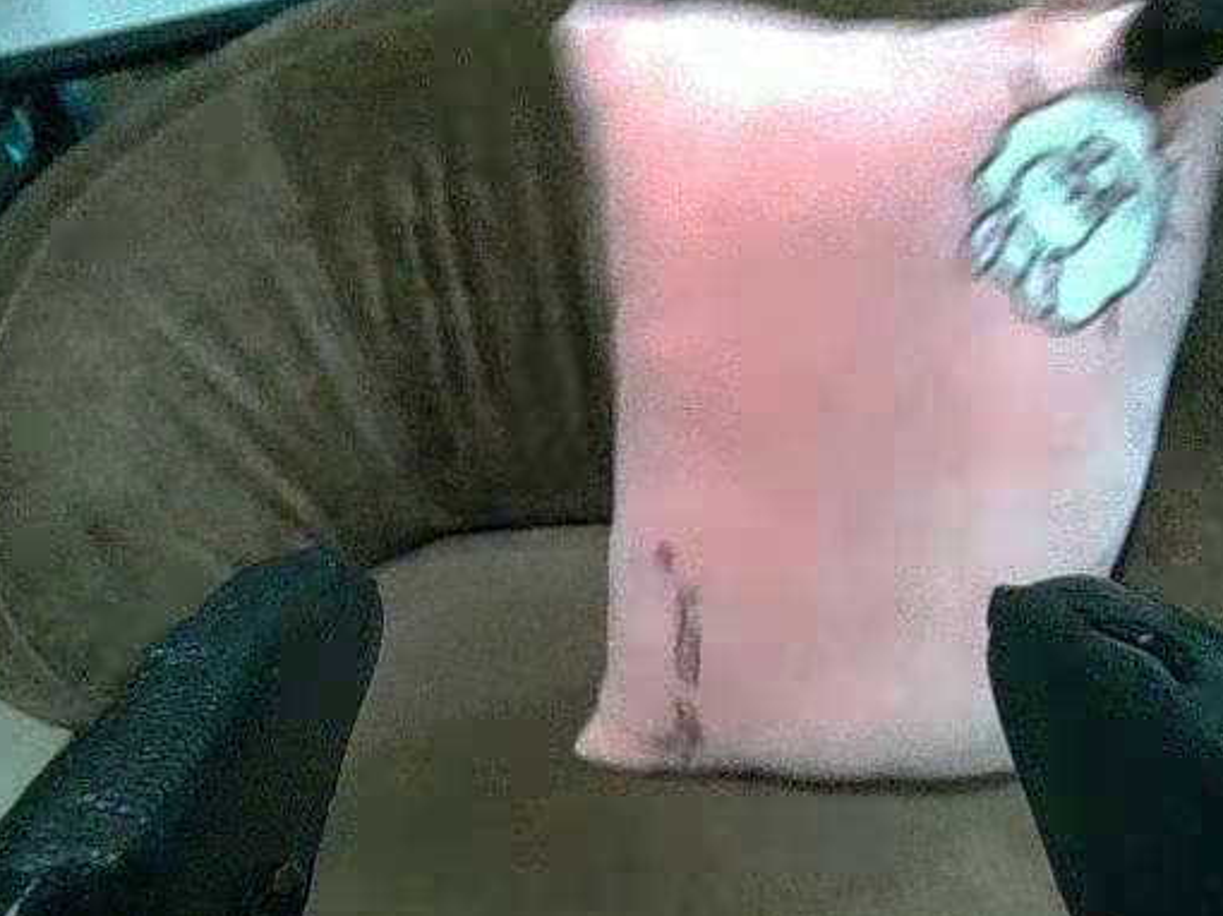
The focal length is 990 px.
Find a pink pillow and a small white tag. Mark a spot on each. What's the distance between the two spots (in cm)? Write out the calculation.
Pink pillow: pixel (905, 298), depth ≈ 41.2 cm
Small white tag: pixel (1075, 190), depth ≈ 38.9 cm
Offset in the image plane ≈ 7.2 cm
Depth offset = 41.2 − 38.9 = 2.3 cm
Straight-line distance = √(offset in the image plane² + depth offset²) = √(7.2² + 2.3²) = 7.6 cm
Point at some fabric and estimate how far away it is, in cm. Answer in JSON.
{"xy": [1188, 785], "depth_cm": 7.1}
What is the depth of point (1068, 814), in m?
0.09
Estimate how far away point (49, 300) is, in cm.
58.4
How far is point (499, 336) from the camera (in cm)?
65.9
